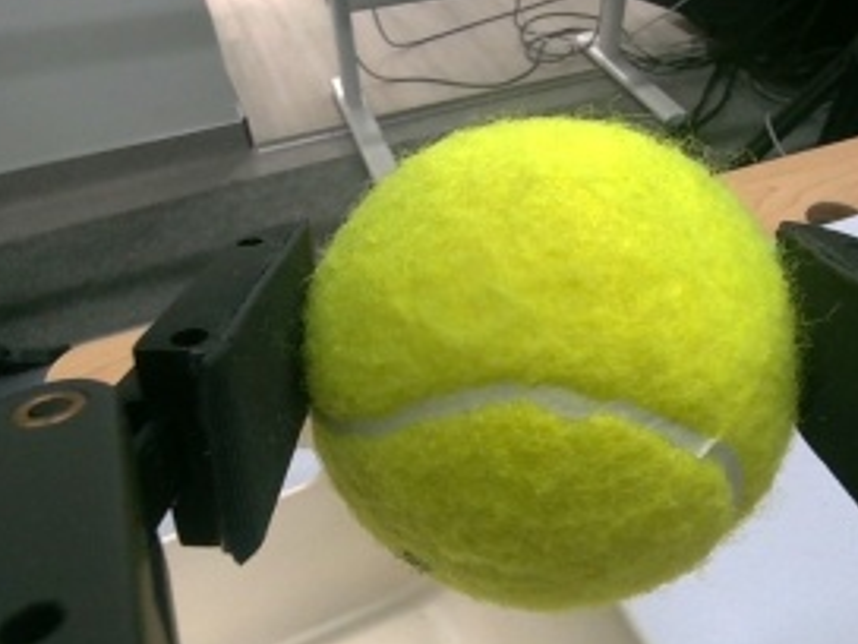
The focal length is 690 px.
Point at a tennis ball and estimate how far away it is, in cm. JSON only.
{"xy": [550, 339], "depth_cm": 8.1}
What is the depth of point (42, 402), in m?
0.073
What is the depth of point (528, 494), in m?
0.084
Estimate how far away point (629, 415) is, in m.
0.082
